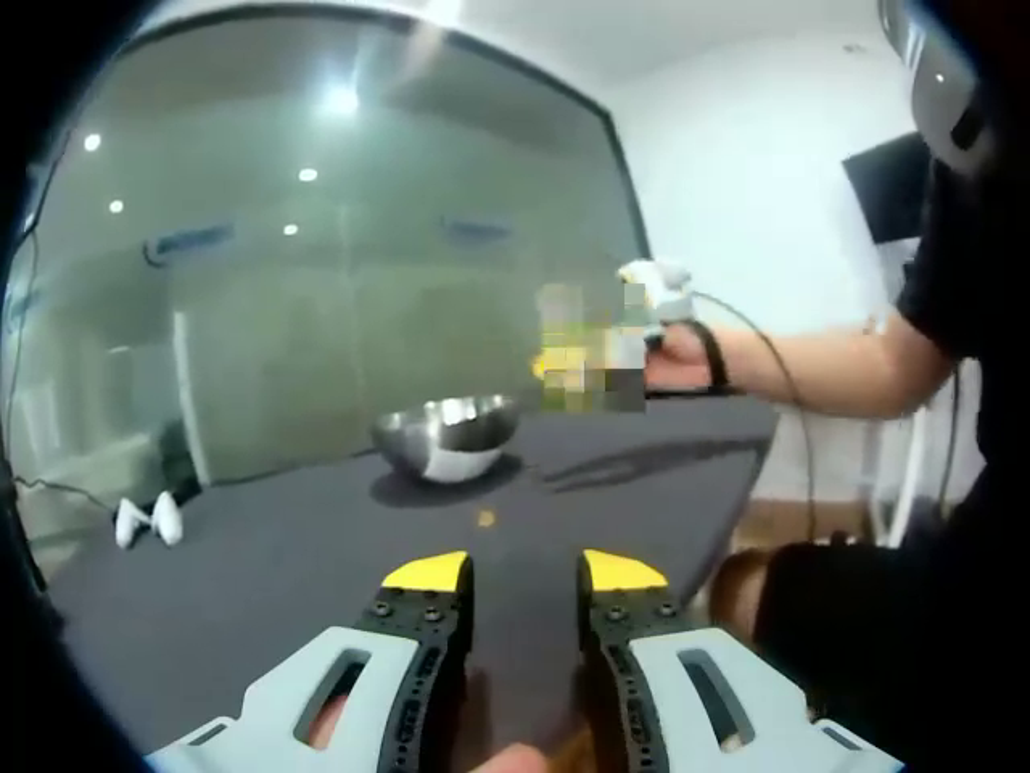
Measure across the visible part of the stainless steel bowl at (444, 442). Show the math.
Actual size ≈ 16.5 cm
Edge pixels: (375, 446), (513, 436)
Size in the image = sqrt((513 - 375)^2 + (446 - 436)^2) = 138 px
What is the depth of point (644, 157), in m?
1.337
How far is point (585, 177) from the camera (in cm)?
123.6
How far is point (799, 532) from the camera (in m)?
1.005
